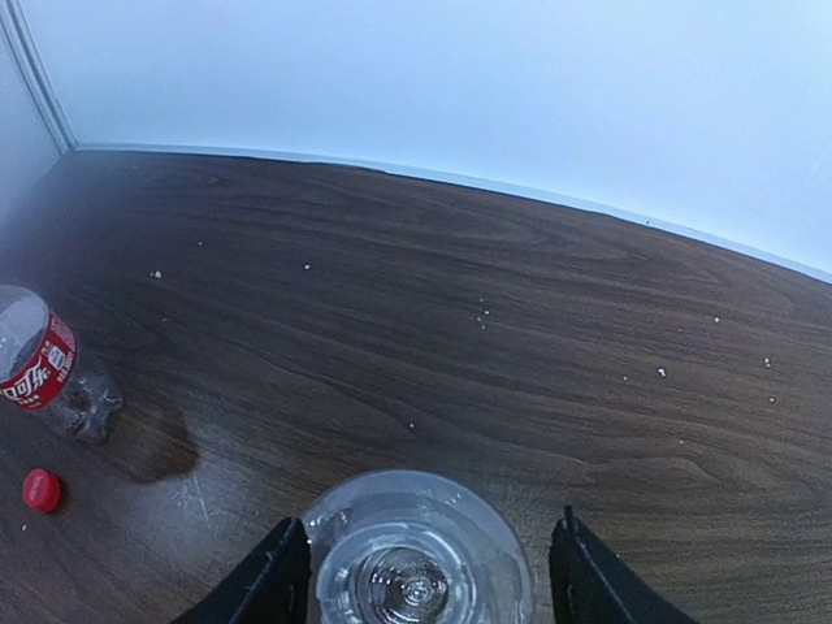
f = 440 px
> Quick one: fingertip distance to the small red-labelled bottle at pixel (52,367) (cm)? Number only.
23.2
